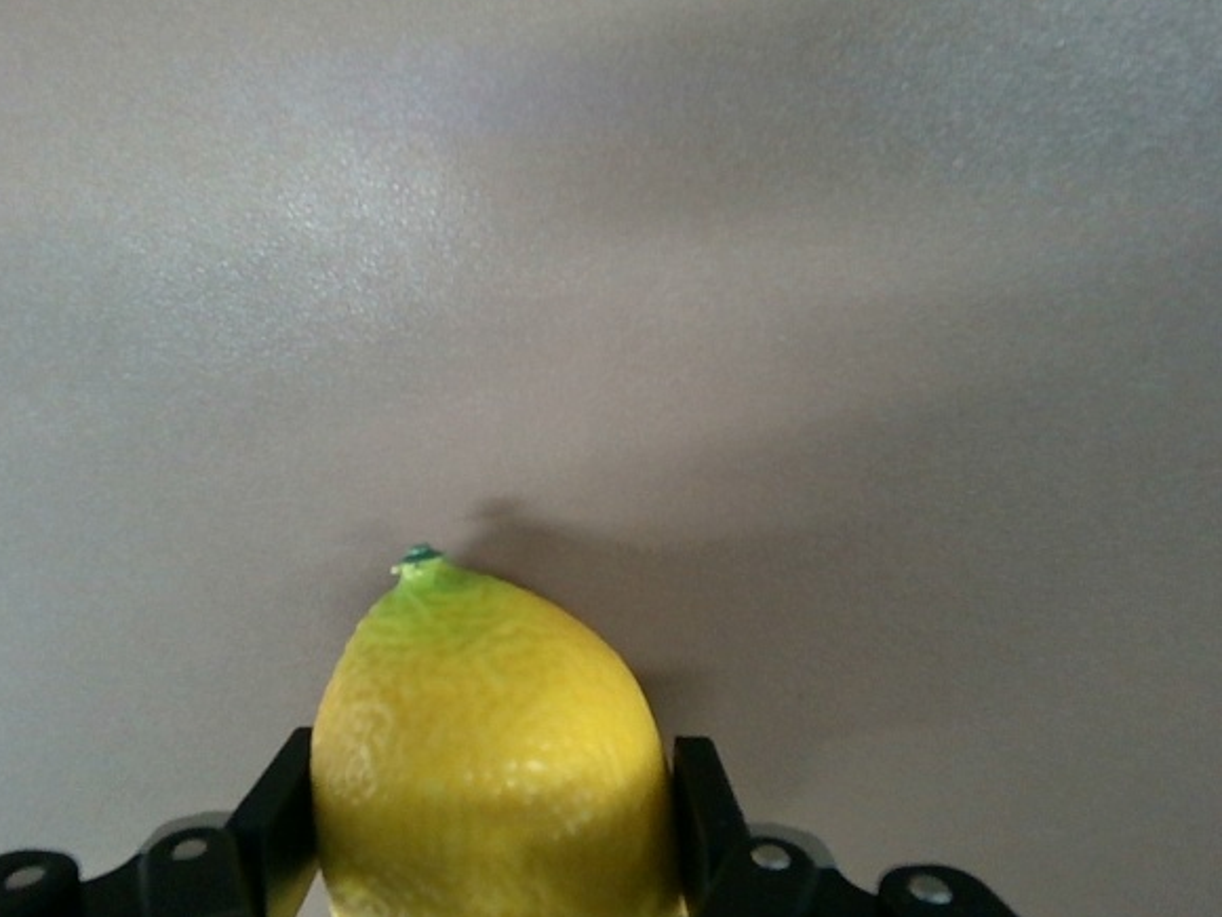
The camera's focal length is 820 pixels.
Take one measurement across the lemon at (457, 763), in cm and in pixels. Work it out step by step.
Real span ≈ 5.9 cm
Opposite edges: (312, 763), (664, 763)
Apparent span = 664 − 312 = 352 px
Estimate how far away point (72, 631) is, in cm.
18.3
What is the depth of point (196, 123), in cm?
14.3
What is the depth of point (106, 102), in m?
0.143
